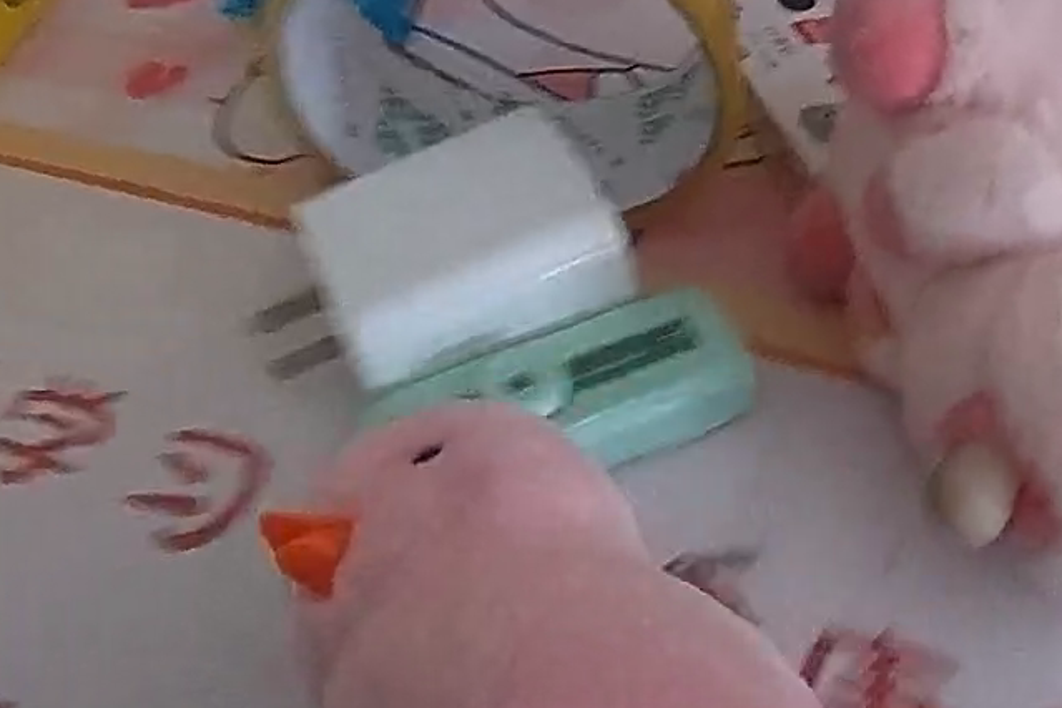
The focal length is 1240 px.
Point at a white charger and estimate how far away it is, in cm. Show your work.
Pixel: (482, 240)
Endpoints: (319, 302), (600, 194)
Apparent size = √((600 − 319)² + (302 − 194)²) = 301 px
Actual size ≈ 5.2 cm
Depth = focal length × actual size ÷ apparent size = 1240 × 5.2 ÷ 301 = 21.4 cm
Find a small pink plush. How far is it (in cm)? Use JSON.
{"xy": [1046, 240], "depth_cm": 17.0}
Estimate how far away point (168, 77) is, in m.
0.30
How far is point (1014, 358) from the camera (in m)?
0.17
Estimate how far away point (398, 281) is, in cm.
20.8
